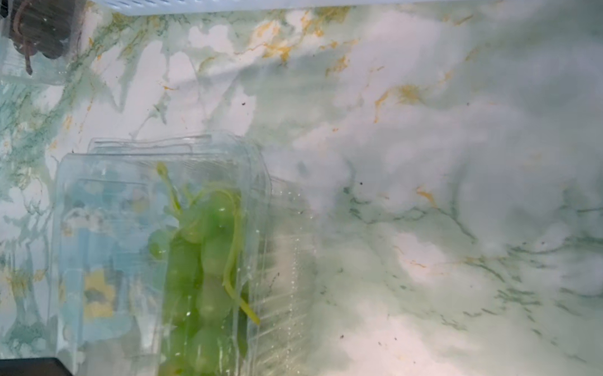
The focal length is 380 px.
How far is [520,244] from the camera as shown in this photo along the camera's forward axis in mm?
139

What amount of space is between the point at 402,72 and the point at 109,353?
27.2 cm

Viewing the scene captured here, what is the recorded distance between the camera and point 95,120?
307 mm

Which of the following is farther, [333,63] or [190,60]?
[190,60]

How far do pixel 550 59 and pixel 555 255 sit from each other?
6.6 centimetres

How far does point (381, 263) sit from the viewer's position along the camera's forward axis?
16.6cm

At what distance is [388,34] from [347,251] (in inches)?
3.72

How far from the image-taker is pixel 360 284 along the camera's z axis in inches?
6.71

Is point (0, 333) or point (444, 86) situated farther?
point (0, 333)

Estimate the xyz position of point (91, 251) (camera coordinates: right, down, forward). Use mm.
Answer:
(-171, 49, 297)

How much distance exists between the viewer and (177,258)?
0.190 meters

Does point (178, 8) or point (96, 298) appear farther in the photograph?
point (96, 298)

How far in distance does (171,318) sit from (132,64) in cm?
18.9

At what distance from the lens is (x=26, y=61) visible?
0.996ft

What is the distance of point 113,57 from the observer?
299mm

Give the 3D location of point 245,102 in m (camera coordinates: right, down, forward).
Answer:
(-0.032, -0.046, 0.218)

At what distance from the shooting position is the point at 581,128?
13.2cm

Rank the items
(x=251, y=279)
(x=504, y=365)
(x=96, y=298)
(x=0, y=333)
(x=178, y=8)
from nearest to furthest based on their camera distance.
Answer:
(x=504, y=365) < (x=251, y=279) < (x=178, y=8) < (x=96, y=298) < (x=0, y=333)

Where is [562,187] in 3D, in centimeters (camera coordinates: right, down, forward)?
(9.1, 0.0, 13.4)

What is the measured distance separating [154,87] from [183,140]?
0.051 meters

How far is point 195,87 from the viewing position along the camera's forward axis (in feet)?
0.795

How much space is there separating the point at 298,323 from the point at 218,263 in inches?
1.95

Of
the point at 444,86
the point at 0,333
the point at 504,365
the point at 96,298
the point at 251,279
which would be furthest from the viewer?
the point at 0,333
